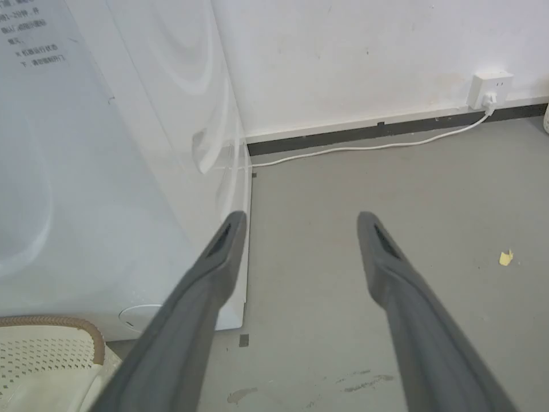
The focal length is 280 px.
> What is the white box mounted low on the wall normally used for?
Supplying electrical power
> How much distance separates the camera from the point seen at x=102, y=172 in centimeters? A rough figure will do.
Roughly 24 cm.
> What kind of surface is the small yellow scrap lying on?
A smooth grey floor
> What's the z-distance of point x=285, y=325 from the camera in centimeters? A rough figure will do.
About 49 cm from the camera.
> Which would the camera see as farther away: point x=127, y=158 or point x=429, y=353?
Point x=127, y=158 lies farther out.
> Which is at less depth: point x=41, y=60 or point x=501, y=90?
Point x=41, y=60, by the look of it.
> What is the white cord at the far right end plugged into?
A white wall outlet
